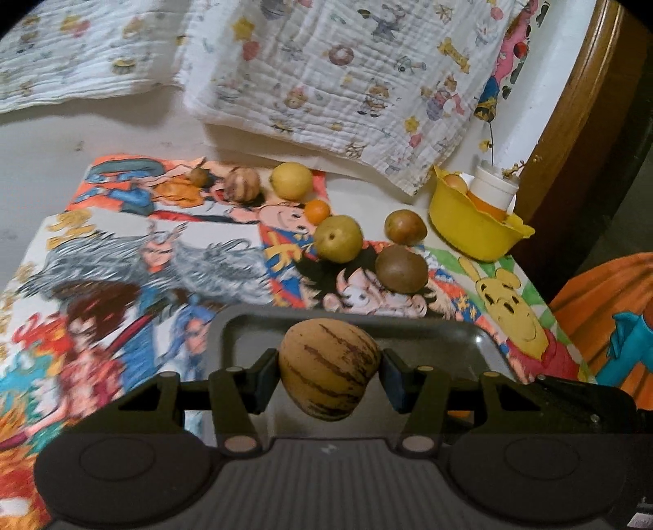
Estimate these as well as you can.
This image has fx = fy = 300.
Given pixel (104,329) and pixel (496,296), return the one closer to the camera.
pixel (104,329)

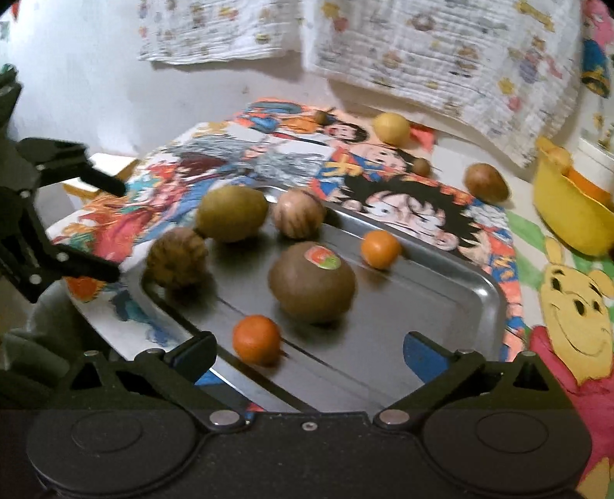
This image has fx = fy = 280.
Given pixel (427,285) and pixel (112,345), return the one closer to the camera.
pixel (112,345)

